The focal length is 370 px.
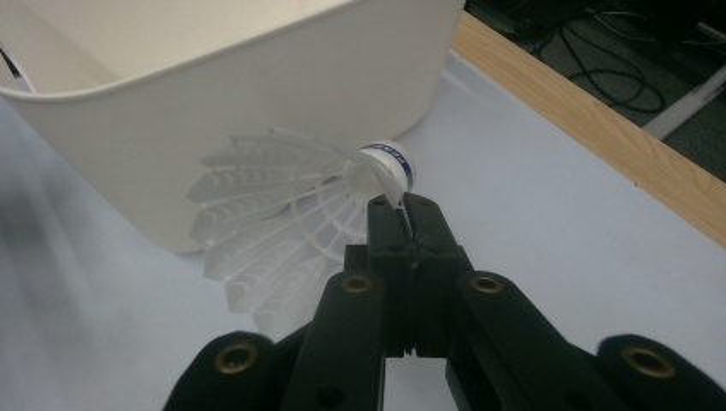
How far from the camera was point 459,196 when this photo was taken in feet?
0.955

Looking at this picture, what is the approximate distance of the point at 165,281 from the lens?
0.239 metres

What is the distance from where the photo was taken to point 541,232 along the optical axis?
280mm

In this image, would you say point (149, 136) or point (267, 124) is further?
point (267, 124)

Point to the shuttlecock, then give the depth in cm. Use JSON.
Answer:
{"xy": [283, 206], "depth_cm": 15.0}

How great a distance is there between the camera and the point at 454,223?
0.913 ft

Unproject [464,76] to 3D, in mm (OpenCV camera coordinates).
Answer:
(101, -127, 367)

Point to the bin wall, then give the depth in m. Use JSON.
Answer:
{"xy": [259, 77], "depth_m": 0.160}

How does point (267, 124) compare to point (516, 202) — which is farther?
point (516, 202)

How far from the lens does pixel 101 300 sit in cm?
23.0

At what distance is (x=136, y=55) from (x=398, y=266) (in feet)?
1.013

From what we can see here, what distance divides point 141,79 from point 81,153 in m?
0.043

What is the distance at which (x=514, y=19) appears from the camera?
1.515 metres

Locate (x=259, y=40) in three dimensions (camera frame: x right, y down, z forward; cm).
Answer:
(-4.0, -6.4, 14.5)

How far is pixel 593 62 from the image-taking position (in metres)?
1.452

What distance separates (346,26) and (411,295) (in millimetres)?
137

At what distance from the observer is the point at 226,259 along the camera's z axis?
0.470 ft

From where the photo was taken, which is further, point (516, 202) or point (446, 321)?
point (516, 202)

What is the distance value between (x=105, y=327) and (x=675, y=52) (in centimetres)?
205.4
